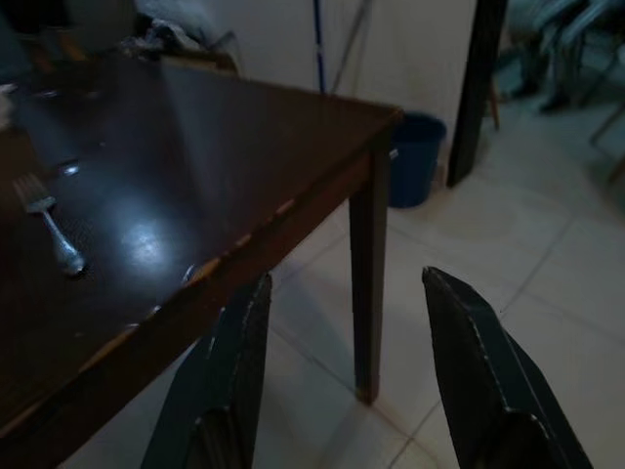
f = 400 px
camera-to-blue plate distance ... No blue plate in this image.
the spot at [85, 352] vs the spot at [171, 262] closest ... The spot at [85, 352].
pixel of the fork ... [65, 253]
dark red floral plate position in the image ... Not in the image.
